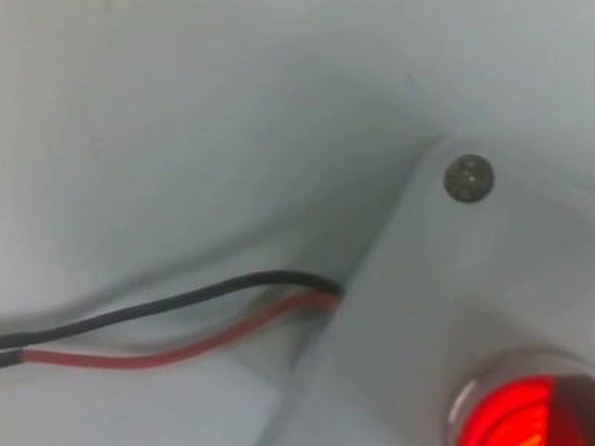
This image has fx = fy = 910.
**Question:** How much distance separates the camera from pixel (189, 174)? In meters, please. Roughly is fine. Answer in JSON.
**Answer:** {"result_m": 0.22}

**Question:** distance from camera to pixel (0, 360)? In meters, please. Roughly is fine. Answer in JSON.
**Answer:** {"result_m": 0.22}

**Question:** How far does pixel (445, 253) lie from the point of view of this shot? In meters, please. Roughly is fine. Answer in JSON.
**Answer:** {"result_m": 0.14}

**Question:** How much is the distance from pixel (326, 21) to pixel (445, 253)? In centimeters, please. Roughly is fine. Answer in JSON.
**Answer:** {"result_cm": 8}

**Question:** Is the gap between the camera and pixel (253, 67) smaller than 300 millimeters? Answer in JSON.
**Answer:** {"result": true}

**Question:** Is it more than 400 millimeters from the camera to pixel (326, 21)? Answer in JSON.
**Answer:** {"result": false}

